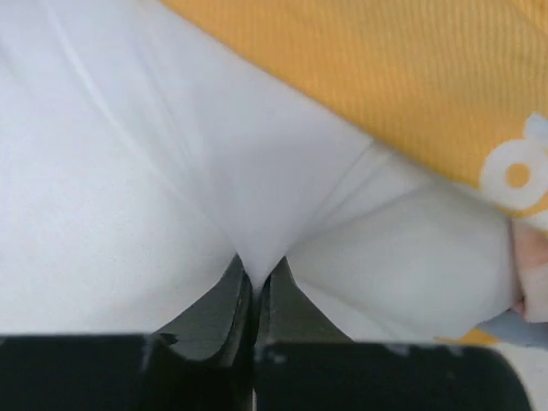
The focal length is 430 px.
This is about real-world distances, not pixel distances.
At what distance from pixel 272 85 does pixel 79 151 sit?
7.6 cm

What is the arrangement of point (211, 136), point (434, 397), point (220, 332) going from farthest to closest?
point (211, 136) > point (220, 332) > point (434, 397)

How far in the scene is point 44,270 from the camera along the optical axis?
16.3 centimetres

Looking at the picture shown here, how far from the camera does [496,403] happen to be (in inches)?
1.18

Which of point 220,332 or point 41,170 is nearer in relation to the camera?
point 220,332

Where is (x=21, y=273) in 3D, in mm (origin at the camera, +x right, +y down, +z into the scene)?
(-95, 25, 162)

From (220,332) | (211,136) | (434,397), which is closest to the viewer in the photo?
(434,397)

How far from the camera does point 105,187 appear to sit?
16.2 cm

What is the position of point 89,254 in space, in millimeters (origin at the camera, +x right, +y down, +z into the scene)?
(-69, 18, 163)

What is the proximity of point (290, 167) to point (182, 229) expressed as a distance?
0.05 metres

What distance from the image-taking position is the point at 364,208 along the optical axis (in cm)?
17.2

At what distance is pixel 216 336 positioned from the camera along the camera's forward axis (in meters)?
0.07

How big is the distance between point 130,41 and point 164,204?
0.06 metres

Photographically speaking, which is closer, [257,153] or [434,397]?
[434,397]

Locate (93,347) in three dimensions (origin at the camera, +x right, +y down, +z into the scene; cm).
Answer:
(-1.4, 1.1, 3.3)

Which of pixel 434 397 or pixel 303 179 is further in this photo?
pixel 303 179

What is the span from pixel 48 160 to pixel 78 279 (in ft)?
0.15

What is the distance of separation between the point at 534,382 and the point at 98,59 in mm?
425

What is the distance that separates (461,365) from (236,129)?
136 millimetres

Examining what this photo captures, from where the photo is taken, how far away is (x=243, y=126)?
0.16 m

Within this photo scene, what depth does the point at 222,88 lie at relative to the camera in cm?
15.8

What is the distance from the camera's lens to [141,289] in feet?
0.55

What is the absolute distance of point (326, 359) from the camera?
1.27 inches
